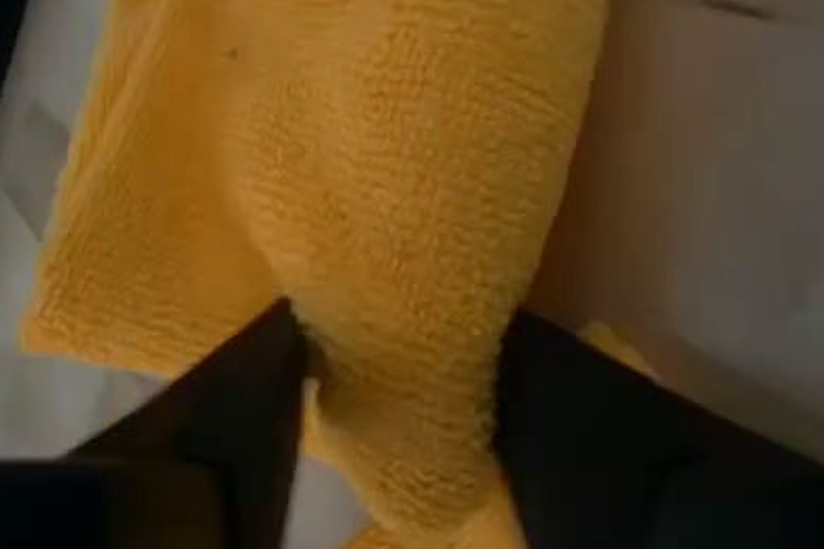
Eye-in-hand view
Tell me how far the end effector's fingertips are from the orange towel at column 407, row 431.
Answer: Approx. 1.8 cm
